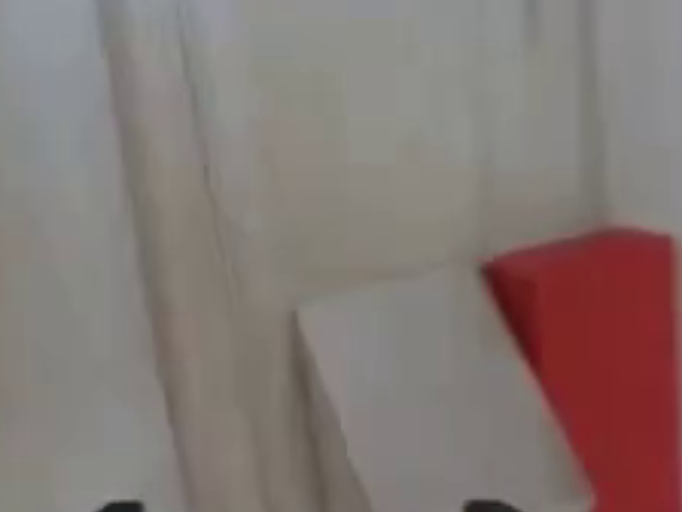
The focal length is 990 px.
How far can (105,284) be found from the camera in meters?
0.132

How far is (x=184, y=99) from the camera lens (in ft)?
0.433

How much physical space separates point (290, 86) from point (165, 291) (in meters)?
0.032

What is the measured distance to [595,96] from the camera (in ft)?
0.502

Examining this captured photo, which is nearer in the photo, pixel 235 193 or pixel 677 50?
pixel 235 193

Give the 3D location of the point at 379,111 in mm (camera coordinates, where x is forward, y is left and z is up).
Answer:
(142, -5, 20)

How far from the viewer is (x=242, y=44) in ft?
0.438

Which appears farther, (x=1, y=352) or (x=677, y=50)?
(x=677, y=50)

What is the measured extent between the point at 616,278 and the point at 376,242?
34 mm

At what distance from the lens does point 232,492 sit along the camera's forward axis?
14.3 cm

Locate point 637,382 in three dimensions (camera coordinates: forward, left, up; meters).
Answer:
(0.146, -0.042, -0.018)

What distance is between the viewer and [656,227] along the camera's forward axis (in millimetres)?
160

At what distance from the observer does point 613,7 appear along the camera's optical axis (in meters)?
0.152

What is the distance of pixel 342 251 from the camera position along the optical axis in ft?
0.469

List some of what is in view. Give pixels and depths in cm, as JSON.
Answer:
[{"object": "tan block", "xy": [427, 446], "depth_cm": 13.7}, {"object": "red block", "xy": [601, 388], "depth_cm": 14.4}]
